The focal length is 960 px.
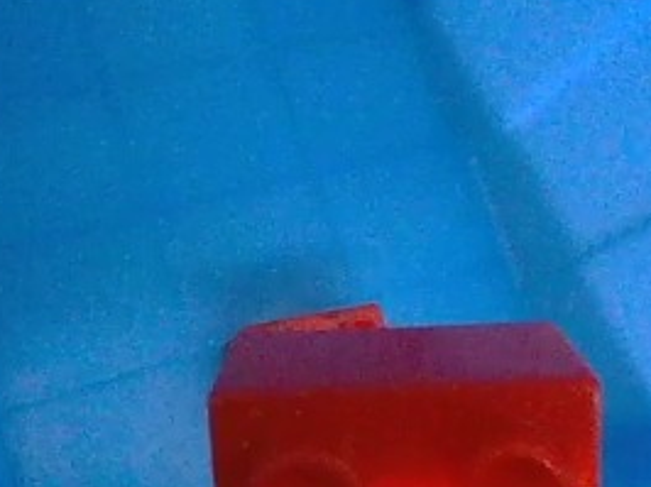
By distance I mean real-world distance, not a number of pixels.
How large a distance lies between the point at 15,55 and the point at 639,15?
13.5 cm

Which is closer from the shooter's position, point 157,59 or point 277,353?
point 277,353

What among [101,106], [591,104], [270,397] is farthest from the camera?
[101,106]

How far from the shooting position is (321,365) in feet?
0.263

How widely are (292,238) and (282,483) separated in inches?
6.05

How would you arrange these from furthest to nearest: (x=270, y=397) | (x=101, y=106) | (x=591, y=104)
(x=101, y=106), (x=591, y=104), (x=270, y=397)

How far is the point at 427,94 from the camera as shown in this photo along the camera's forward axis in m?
0.249

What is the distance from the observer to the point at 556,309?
0.227 m

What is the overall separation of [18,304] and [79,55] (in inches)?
2.37

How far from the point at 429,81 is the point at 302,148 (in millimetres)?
41

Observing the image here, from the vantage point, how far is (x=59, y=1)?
226 mm

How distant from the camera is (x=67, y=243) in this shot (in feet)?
0.696

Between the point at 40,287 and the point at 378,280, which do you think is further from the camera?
the point at 378,280

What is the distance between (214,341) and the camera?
21.5 cm

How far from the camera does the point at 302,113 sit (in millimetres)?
238

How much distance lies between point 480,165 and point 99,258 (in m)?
0.098

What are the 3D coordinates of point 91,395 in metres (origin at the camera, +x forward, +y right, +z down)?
(0.204, -0.049, 0.032)

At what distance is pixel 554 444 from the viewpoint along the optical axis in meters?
0.075

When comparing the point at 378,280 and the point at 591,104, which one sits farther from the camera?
the point at 378,280

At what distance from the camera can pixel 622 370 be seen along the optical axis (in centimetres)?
20.7

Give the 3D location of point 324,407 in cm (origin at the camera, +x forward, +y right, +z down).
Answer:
(7.6, 0.0, 1.3)

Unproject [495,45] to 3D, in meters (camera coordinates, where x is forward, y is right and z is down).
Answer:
(0.225, 0.041, -0.047)
